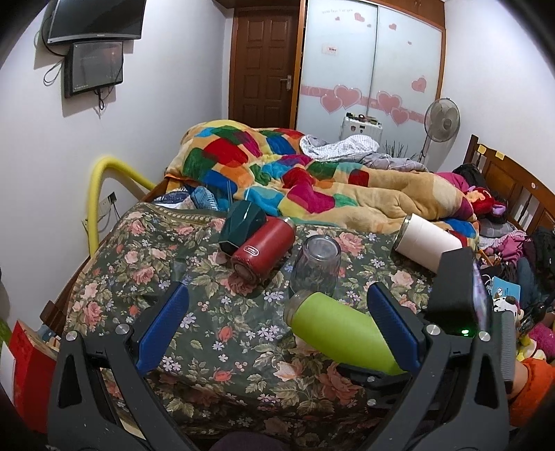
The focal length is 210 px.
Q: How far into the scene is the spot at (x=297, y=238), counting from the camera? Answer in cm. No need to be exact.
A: 41
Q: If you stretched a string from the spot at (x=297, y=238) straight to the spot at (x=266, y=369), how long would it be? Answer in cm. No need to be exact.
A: 25
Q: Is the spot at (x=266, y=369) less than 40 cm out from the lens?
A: yep
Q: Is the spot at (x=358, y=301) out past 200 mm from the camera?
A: yep
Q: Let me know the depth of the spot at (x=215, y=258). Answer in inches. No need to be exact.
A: 15
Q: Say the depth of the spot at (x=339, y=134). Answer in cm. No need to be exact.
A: 203
